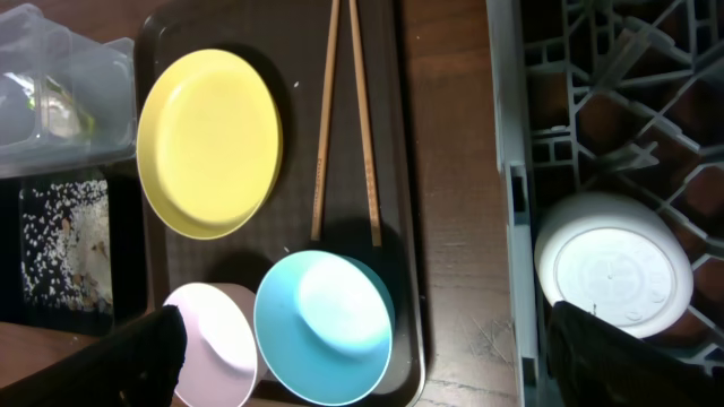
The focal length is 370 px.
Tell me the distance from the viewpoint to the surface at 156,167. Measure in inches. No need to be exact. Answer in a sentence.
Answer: The z-distance from the camera to the surface at 156,167 is 16 inches.
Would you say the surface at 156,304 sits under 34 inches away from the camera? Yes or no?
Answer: yes
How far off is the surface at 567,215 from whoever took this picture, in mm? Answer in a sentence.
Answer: The camera is separated from the surface at 567,215 by 178 millimetres.
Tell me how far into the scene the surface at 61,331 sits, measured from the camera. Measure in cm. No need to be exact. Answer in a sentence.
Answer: Relative to the camera, the surface at 61,331 sits at a depth of 49 centimetres.
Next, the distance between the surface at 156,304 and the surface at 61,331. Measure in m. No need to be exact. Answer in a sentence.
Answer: In the real scene, the surface at 156,304 and the surface at 61,331 are separated by 0.20 metres, point to point.
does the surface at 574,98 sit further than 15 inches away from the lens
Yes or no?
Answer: no
